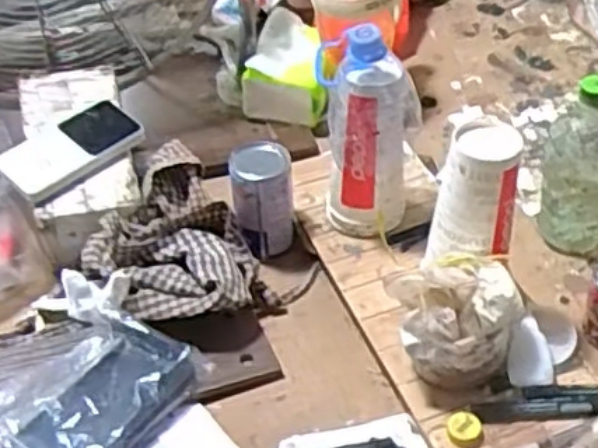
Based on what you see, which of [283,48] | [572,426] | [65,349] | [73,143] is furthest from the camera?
[283,48]

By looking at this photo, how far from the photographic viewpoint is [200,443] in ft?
2.603

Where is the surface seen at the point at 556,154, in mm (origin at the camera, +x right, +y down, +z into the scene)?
(282, -76, 918)

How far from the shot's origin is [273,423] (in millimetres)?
820

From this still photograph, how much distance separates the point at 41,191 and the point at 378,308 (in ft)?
1.240

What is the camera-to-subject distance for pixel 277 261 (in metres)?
1.026

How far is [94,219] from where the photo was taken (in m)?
0.925

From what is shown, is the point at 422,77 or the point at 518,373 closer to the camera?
the point at 518,373

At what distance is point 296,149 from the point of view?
3.930 feet

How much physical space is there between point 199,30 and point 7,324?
1.978 feet

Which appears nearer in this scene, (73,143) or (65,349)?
(65,349)

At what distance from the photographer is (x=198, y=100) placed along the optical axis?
126.6 centimetres

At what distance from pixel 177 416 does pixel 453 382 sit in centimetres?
26.6

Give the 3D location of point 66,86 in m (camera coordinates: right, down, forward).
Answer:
(-0.277, -0.164, 1.059)

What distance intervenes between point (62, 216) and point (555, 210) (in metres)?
0.556

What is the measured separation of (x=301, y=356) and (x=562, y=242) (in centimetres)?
34.3

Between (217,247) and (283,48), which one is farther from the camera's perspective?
(283,48)

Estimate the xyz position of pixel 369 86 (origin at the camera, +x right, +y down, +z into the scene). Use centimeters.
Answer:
(7.2, -14.0, 87.2)

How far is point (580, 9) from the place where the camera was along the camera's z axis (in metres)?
1.301

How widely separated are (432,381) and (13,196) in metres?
0.492

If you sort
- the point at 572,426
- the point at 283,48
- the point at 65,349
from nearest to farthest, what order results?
the point at 572,426, the point at 65,349, the point at 283,48

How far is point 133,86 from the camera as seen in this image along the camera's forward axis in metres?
1.247

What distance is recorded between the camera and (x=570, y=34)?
131.6 cm
